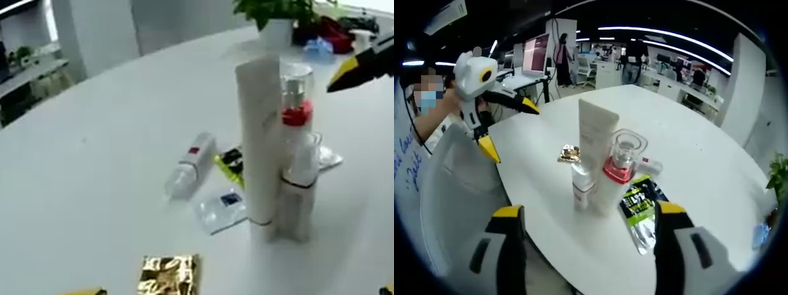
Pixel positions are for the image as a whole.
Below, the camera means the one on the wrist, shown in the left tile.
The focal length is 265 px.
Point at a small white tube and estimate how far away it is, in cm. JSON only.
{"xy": [188, 164], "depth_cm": 35.0}
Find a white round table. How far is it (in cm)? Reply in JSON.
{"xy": [60, 208], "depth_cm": 34.3}
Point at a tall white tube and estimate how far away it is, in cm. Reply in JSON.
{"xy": [257, 147], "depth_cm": 19.8}
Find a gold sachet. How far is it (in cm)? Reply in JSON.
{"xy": [168, 281], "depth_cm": 24.7}
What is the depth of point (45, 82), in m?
2.478
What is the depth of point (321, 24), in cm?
87.7
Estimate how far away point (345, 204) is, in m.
0.307
